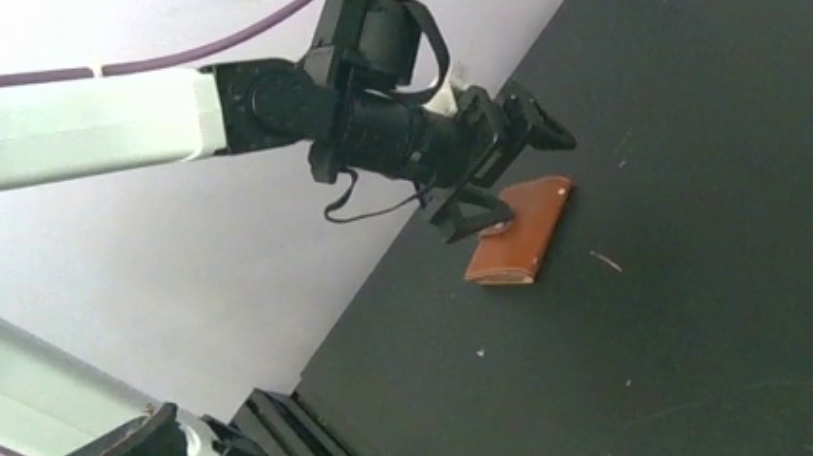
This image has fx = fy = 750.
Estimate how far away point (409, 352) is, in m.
0.679
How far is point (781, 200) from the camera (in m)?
0.502
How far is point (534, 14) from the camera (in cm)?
98.7
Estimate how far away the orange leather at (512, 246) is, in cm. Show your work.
True size: about 10.7 cm
Endpoints: (497, 284), (541, 178)
Size in pixels = sqrt((541 - 497)^2 + (284 - 178)^2) = 115 px
Distance from the camera = focal length * true size / size in pixels = 750 * 10.7 / 115 = 69.8 cm
